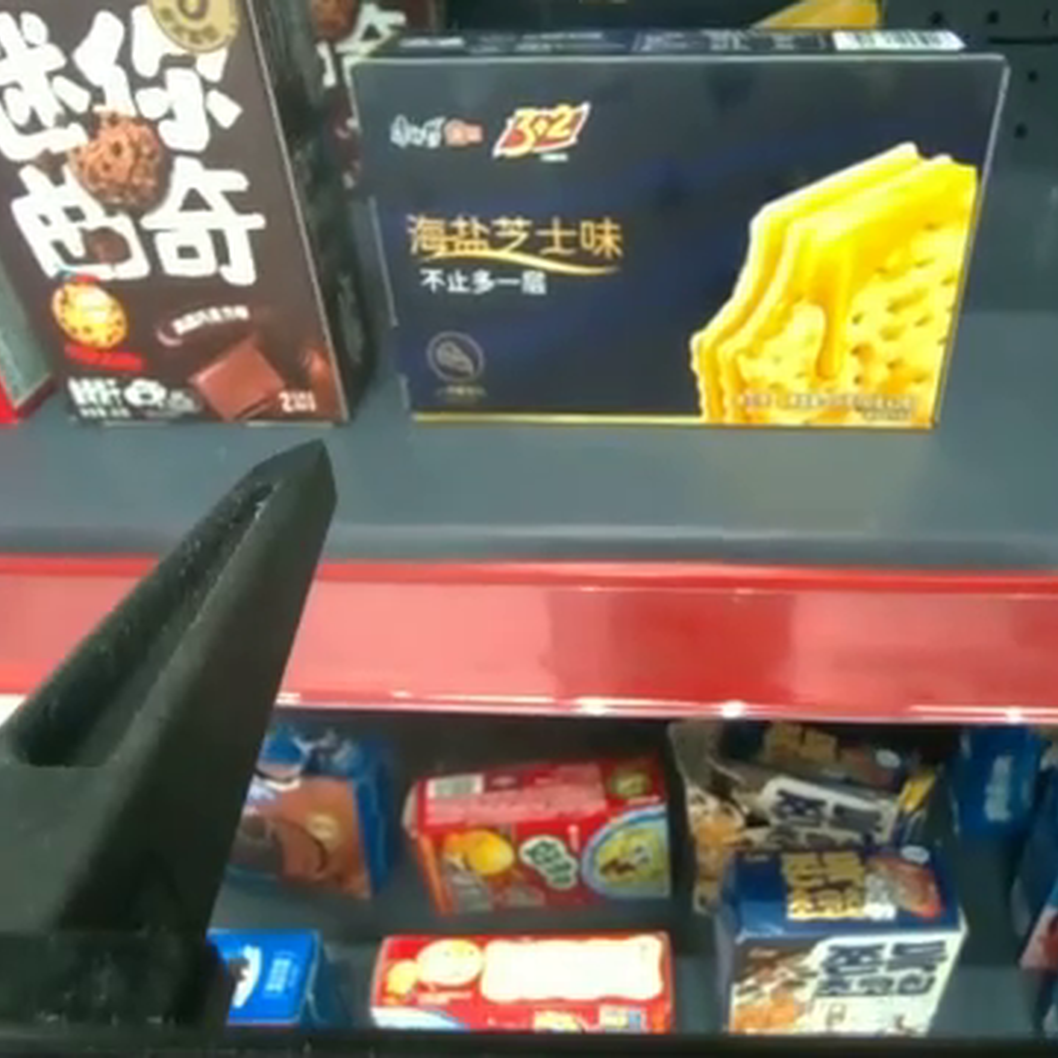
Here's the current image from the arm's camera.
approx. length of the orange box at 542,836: 147 millimeters
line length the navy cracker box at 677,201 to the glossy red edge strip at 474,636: 124 millimeters
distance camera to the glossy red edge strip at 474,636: 250 millimeters
